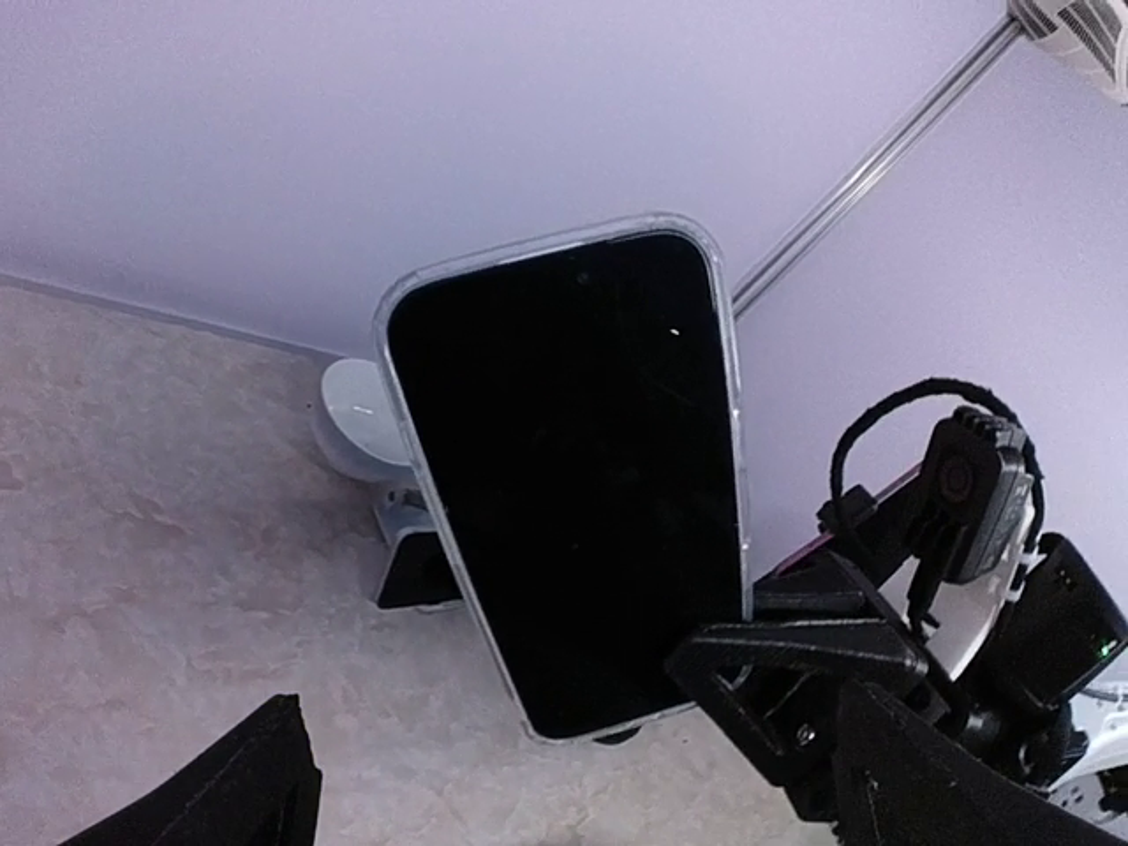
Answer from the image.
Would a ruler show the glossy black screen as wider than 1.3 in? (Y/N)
Y.
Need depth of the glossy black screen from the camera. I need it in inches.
5.6 in.
